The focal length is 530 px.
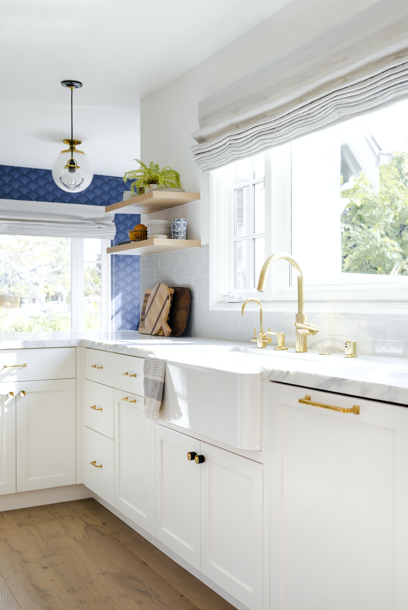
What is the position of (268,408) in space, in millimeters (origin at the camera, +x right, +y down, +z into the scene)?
(188, 301, 1534)

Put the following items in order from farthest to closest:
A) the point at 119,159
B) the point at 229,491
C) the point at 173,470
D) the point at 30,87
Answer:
the point at 119,159, the point at 30,87, the point at 173,470, the point at 229,491

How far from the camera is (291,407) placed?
1.46 meters

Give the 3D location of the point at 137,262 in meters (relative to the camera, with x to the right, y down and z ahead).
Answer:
(-0.79, -0.51, 6.30)

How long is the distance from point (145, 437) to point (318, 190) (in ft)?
4.38

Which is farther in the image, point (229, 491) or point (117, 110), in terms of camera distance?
point (117, 110)

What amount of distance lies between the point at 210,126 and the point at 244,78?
0.32 metres

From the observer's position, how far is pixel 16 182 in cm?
564

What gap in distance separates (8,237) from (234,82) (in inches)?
151

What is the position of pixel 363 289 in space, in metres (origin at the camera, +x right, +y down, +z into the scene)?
(0.61, -0.06, 2.03)

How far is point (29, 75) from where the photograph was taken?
3252 mm

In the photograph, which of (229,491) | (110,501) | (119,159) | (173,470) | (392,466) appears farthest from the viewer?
(119,159)

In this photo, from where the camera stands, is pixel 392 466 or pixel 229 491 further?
pixel 229 491

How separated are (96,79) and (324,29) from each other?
64.5 inches

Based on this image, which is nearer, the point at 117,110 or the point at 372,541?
the point at 372,541

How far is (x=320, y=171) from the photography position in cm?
237

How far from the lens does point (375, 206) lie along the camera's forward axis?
211cm

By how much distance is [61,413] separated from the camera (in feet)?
9.54

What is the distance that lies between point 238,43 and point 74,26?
2.72ft

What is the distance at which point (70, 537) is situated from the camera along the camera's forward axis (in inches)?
97.9

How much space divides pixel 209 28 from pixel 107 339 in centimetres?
167

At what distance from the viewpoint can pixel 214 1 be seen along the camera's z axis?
2.41m

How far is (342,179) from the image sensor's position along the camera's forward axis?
2266 millimetres
